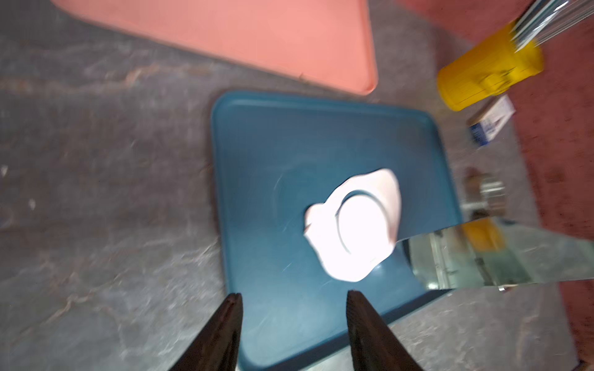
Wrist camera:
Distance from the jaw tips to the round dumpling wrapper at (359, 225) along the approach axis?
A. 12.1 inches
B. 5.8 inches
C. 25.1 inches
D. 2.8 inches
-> B.
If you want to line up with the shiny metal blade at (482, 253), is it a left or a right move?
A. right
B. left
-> A.
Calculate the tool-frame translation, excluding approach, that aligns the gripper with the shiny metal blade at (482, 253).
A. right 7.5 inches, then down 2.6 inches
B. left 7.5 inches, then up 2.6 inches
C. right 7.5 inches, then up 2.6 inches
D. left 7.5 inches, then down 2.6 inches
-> A.
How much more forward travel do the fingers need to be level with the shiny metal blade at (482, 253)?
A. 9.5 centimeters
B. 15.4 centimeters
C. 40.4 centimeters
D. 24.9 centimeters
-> A.
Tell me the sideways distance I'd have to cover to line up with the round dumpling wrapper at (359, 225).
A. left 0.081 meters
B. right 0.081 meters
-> B.
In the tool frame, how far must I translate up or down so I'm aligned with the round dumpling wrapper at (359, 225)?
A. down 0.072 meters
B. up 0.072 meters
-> A.
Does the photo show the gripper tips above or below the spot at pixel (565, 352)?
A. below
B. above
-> B.
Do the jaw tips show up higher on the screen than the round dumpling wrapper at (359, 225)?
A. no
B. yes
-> A.
